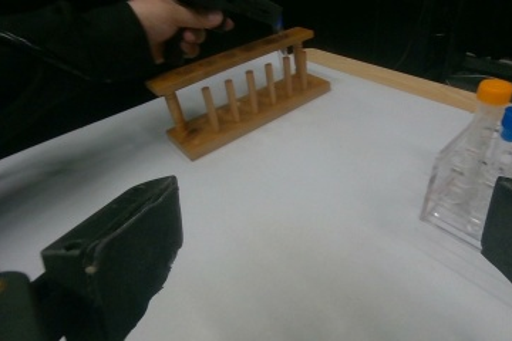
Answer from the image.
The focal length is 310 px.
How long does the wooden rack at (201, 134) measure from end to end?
20.4 cm.
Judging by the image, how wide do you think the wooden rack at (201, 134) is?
10.2 cm.
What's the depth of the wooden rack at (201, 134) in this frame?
38.7 cm.
